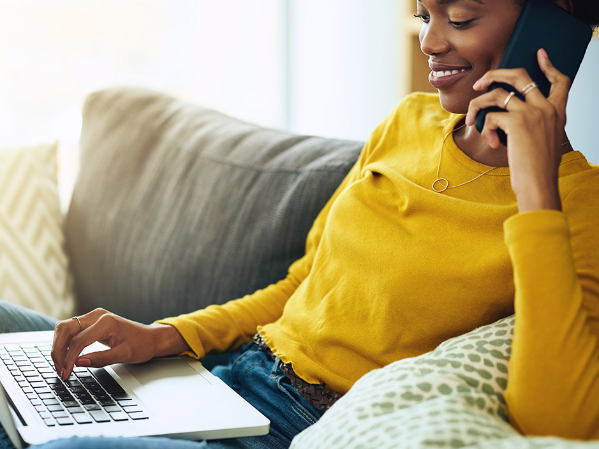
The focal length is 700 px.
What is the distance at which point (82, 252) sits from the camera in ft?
5.70

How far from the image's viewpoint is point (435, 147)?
1108 millimetres

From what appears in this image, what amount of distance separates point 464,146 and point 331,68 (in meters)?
1.81

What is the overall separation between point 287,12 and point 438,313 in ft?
7.77

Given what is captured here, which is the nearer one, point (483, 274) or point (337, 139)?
point (483, 274)

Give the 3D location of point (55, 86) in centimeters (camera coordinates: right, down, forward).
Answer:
(-102, -58, 289)

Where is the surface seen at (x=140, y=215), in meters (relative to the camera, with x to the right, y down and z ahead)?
(-0.38, -0.02, 1.64)

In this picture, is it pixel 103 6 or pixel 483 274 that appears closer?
pixel 483 274

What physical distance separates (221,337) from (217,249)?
0.29 m

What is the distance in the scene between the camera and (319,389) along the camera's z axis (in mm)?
1027

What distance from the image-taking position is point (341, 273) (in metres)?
1.07

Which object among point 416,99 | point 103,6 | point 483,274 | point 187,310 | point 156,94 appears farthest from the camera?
point 103,6

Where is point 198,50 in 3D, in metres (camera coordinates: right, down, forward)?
(-0.45, -0.78, 3.13)

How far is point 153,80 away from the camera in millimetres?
3089

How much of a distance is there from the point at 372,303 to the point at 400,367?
18cm

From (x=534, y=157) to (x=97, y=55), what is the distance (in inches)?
97.8

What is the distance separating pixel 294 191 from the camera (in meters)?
1.35

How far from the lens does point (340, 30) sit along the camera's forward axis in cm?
272

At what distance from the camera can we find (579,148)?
5.74ft

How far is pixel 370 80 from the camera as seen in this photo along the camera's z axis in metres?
2.55

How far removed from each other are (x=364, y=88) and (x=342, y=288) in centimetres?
166

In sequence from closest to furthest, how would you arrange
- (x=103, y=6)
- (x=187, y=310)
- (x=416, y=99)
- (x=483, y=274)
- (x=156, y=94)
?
(x=483, y=274), (x=416, y=99), (x=187, y=310), (x=156, y=94), (x=103, y=6)

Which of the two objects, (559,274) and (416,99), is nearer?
(559,274)
